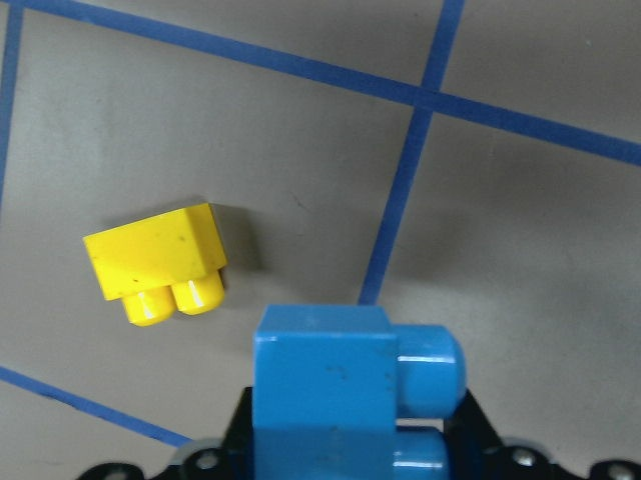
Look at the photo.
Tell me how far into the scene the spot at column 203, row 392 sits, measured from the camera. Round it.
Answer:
0.29 metres
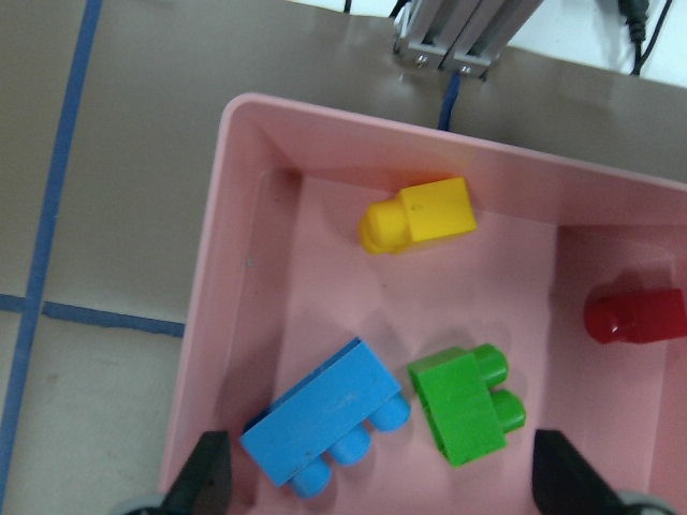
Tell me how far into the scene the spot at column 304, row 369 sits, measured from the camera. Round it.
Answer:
0.33 metres
